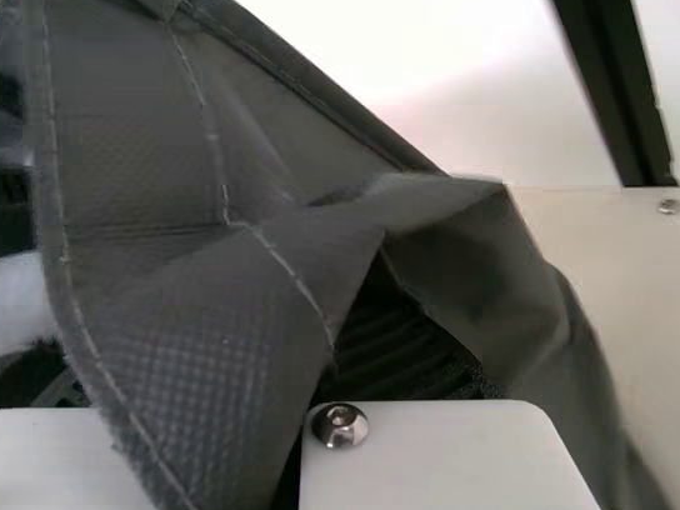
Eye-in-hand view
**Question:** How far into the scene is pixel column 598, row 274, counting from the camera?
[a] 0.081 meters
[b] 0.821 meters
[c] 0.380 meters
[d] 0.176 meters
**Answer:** c

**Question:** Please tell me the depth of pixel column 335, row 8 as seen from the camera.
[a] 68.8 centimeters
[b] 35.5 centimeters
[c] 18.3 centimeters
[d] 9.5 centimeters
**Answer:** b

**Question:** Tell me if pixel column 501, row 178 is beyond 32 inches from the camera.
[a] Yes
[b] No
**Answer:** b

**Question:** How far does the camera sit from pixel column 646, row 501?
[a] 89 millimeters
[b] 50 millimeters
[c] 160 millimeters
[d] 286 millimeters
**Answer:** d

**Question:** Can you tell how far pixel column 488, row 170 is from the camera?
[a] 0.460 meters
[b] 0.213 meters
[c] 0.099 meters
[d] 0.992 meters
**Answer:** a

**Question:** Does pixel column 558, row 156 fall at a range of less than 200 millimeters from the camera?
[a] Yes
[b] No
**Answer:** b

